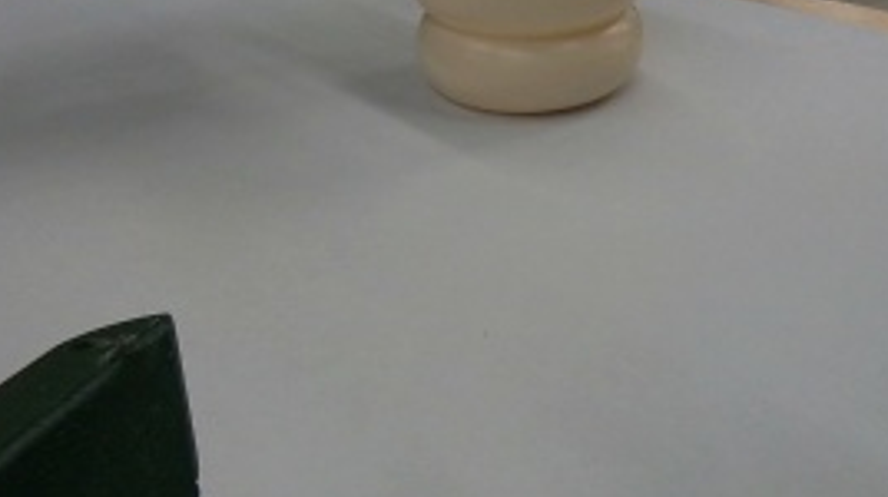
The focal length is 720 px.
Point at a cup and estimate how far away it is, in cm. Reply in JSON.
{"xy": [528, 28], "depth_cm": 28.4}
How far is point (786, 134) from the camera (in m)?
0.292
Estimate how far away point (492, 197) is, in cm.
26.2
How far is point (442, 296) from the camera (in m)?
0.220
